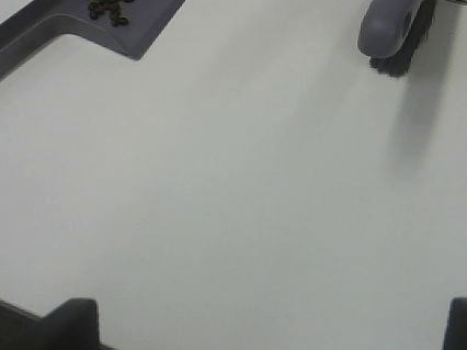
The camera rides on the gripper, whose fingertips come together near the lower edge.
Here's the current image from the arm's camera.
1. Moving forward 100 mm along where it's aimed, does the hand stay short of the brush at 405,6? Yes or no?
yes
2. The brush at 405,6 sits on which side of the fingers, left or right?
right
